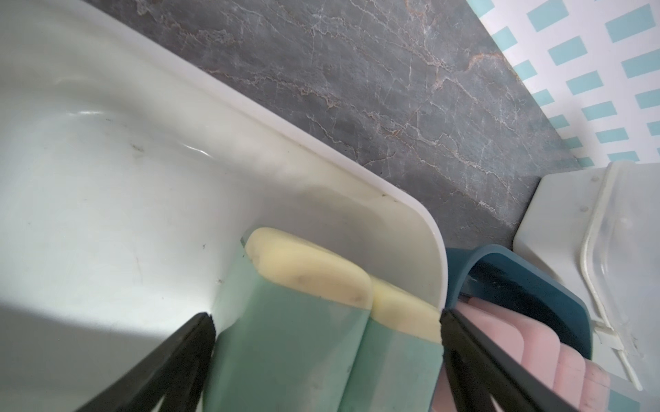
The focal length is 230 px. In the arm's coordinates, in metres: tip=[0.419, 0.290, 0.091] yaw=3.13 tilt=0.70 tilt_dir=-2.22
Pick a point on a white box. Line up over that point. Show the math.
White box: pixel (107, 199)
Going straight down, the gripper lands at: (326, 331)
Gap right in the picture: about -0.094 m
Gap up in the picture: about 0.051 m
Picture right, in the arm's axes = (cos(yaw), sin(yaw)) = (cos(3.13), sin(3.13)) = (-1.000, 0.012)
Picture up, in the arm's axes = (-sin(yaw), cos(yaw)) = (-0.012, -1.000)
Move = gap right * picture right + gap up * picture up = -0.094 * (-1.000, 0.012) + 0.051 * (-0.012, -1.000) = (0.093, -0.052) m
Goal = tip + move = (0.419, 0.290) + (0.093, -0.052) = (0.512, 0.238) m
Length of the move = sqrt(0.093^2 + (-0.052)^2) = 0.107 m
Already lined up (within 0.02 m)? 0.107 >= 0.02, so no
